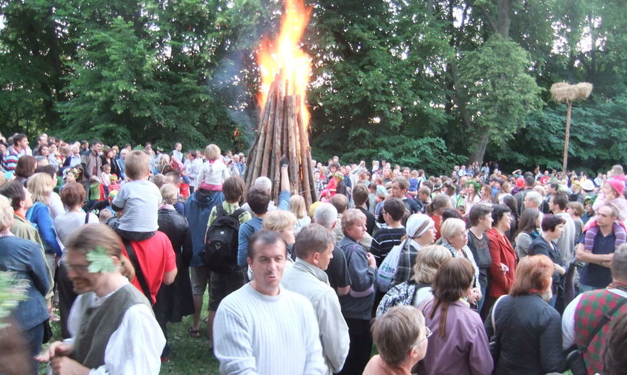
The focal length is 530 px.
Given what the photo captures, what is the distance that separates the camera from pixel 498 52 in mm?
27453

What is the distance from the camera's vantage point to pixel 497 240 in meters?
6.16

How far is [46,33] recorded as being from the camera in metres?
27.8

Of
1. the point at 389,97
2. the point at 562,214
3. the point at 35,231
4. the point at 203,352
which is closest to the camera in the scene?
the point at 35,231

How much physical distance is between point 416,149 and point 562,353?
23342 mm

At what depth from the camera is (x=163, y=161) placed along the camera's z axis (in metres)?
12.0

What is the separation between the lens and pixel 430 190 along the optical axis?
9930 millimetres

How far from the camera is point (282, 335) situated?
3090mm

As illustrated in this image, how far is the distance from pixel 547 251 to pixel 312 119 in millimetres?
23228

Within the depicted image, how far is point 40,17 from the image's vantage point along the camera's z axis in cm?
2573

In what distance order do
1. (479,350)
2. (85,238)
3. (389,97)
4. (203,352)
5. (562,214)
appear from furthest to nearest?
(389,97), (562,214), (203,352), (479,350), (85,238)

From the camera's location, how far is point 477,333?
374 cm

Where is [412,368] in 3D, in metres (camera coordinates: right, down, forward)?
(0.74, 1.35, 3.96)

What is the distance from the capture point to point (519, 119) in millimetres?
28062

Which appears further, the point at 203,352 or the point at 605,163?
the point at 605,163

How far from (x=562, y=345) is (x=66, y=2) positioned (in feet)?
89.4

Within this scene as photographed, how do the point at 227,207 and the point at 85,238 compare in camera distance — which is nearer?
the point at 85,238

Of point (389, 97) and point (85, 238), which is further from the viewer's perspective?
point (389, 97)

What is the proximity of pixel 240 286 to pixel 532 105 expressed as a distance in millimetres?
25215

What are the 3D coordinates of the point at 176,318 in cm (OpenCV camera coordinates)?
(-163, 156, 634)

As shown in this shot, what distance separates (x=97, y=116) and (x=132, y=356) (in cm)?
2396

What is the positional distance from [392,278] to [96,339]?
3211 millimetres

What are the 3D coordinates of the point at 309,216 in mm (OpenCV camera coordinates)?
(-55, 449, 8297)
